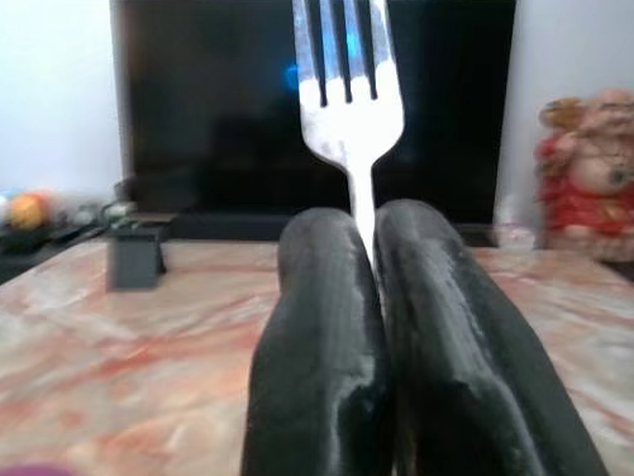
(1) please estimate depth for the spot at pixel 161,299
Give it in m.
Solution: It's roughly 0.627 m from the lens.
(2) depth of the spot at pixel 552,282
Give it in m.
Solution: 0.700 m, roughly.
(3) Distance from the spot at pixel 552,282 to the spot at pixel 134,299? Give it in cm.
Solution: Estimated: 55.3 cm.
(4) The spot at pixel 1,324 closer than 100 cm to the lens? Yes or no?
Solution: Yes
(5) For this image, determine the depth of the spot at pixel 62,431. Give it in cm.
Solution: The camera is 37.9 cm from the spot at pixel 62,431.
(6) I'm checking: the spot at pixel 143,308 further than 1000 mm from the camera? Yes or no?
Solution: No
